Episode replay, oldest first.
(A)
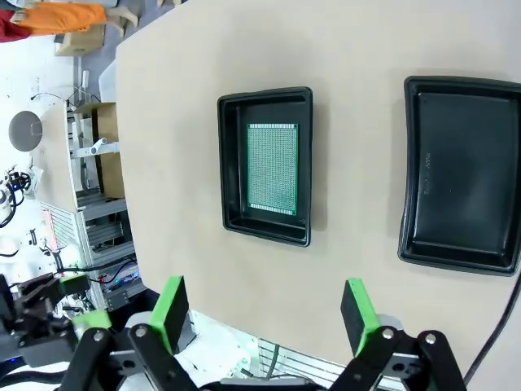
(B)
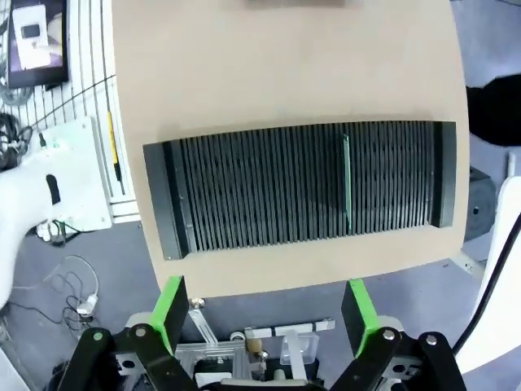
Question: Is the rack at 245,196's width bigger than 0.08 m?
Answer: Yes.

